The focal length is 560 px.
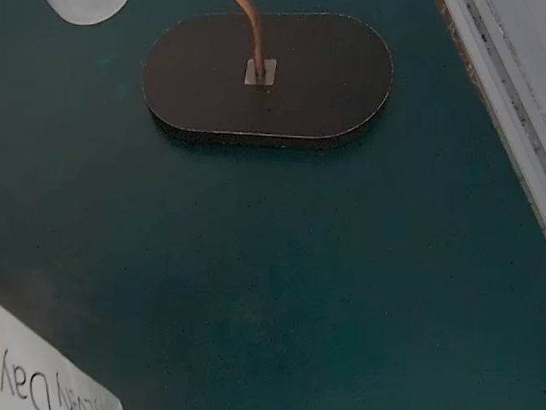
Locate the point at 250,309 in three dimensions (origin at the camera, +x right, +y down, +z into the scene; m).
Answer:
(-0.021, 0.081, 0.463)

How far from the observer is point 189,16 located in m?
0.589

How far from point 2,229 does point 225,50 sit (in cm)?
26.3

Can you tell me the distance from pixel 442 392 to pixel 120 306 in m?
0.255

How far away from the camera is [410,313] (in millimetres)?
463

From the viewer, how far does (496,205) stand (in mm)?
502

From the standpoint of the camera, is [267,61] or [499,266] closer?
[499,266]

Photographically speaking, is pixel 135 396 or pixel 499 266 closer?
pixel 135 396

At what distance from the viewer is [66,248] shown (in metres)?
0.485

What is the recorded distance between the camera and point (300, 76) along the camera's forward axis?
536 mm

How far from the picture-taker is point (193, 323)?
45.8 centimetres

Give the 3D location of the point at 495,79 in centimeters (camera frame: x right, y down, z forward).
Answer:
(17.7, -9.4, 55.2)

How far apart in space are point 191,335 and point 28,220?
0.190 meters

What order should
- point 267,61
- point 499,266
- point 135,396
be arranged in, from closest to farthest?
point 135,396, point 499,266, point 267,61

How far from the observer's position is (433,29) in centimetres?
57.3

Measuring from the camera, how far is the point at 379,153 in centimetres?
52.1

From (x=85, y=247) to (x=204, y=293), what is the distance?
0.118 meters

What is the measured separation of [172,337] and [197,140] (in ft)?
0.569

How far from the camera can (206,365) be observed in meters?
0.443

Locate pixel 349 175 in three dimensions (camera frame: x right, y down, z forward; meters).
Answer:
(0.058, -0.021, 0.513)

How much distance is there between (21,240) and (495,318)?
1.300 feet

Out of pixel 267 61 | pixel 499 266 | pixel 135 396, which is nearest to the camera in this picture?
pixel 135 396
